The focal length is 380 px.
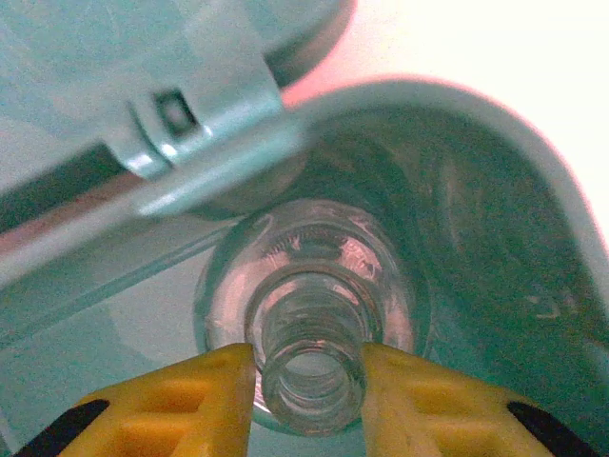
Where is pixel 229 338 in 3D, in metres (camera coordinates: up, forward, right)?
(-0.030, 0.102, -0.020)

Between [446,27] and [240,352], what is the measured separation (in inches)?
6.33

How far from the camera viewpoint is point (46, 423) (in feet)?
0.585

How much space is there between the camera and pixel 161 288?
0.172 metres

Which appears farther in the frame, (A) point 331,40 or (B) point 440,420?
(A) point 331,40

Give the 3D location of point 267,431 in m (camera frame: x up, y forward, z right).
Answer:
(-0.095, 0.173, -0.016)

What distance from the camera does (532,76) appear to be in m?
0.163

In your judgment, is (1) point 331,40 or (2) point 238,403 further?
(1) point 331,40

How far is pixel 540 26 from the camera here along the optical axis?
16.2cm

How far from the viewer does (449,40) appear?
163 millimetres

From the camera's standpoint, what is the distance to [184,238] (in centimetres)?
17.0

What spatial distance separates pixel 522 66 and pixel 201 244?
0.163m

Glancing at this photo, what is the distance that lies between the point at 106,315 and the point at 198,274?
0.049 metres

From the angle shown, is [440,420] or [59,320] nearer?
[440,420]

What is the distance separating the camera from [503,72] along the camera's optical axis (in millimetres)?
163

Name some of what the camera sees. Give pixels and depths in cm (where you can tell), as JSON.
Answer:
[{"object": "clear glass flask", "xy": [309, 314]}, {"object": "case floor", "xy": [105, 352], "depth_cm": 17.5}]

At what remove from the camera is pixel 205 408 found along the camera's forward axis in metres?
0.062

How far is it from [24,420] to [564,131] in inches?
11.20
